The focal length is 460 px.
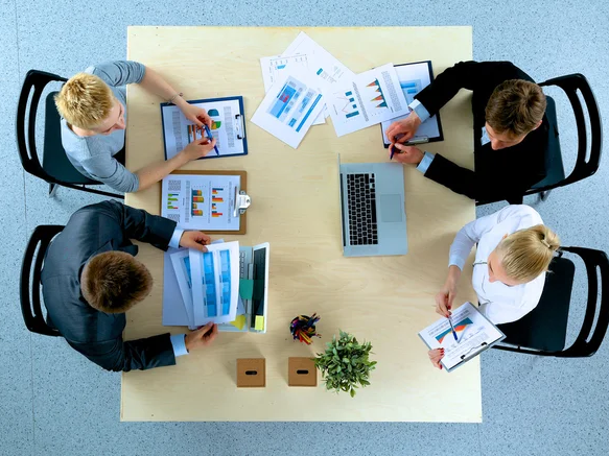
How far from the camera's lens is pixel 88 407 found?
2.26m

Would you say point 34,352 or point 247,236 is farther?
point 34,352

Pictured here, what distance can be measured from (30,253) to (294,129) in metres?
1.02

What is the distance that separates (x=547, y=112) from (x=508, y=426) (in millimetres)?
1510

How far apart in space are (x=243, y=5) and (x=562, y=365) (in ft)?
8.07

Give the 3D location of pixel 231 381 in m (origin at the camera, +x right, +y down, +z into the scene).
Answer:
(-0.26, 0.54, 1.61)

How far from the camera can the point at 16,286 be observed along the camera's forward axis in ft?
7.58

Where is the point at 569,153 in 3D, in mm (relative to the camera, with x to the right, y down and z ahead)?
(1379, -386, 2402)

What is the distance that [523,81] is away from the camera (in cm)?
148

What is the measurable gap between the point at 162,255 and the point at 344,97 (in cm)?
88

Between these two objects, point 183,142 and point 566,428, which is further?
point 566,428

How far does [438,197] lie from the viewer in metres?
1.69

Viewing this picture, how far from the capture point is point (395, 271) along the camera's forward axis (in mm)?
1661

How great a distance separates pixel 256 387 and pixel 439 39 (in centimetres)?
144

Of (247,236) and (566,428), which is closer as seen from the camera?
(247,236)

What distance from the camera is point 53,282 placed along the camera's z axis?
1446 mm

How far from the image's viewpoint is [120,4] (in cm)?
241

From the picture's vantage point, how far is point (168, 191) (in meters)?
1.66

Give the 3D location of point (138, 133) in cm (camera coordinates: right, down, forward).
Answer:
(-61, -35, 169)

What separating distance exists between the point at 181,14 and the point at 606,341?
2.75 m

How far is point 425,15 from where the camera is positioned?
8.02 feet
